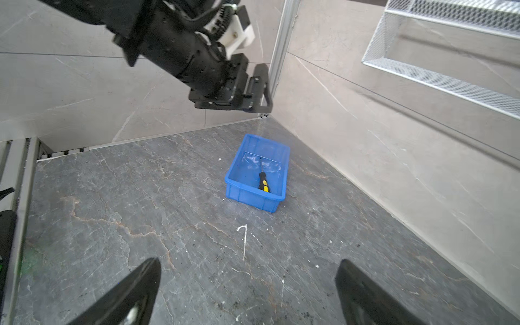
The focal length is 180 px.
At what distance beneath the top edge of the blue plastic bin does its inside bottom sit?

2.3 inches

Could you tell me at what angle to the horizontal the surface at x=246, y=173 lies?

1 deg

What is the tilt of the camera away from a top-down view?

51 deg

